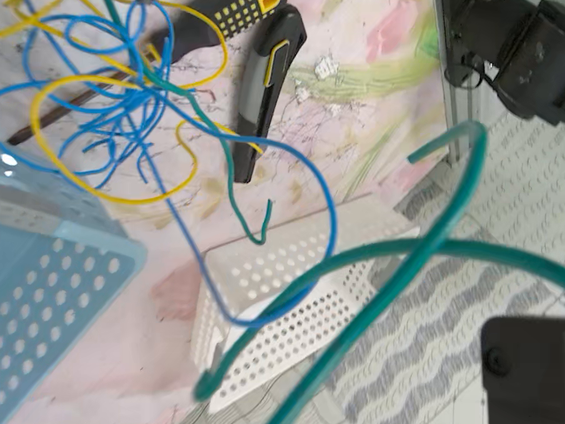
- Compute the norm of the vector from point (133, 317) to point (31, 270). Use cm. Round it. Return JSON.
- {"value_cm": 16}
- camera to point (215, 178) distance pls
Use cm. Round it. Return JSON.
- {"value_cm": 39}
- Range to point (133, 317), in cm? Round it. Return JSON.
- {"value_cm": 45}
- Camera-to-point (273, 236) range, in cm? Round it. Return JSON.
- {"value_cm": 48}
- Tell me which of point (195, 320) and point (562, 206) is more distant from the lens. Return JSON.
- {"value": "point (562, 206)"}
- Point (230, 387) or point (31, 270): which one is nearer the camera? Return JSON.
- {"value": "point (31, 270)"}
